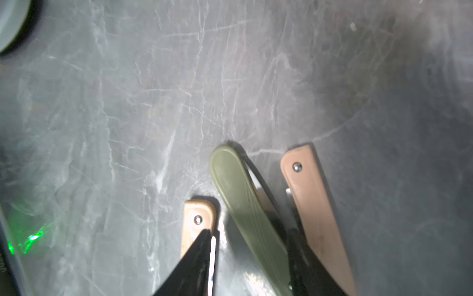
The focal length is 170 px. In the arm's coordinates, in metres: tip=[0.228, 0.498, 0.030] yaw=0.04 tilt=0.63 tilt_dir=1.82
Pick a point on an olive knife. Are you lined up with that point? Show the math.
Olive knife: pixel (243, 199)
Spot straight below the gripper: (246, 233)
Error right in the image ≈ -0.002 m
Error up in the image ≈ 0.019 m
Image right, in the arm's axes = (cos(yaw), sin(yaw)) = (cos(0.04), sin(0.04)) = (0.999, 0.040)
Image up, in the arm's axes = (-sin(yaw), cos(yaw)) = (-0.040, 0.999)
Move = error right × image right + error up × image up = -0.002 × (0.999, 0.040) + 0.019 × (-0.040, 0.999) = (-0.003, 0.019) m
Goal = tip + move = (0.228, 0.498) + (-0.003, 0.019) = (0.225, 0.517) m
Distance to move = √((-0.003)² + 0.019²) = 0.019 m
Lined up (within 0.02 m)? 0.019 < 0.02, so yes
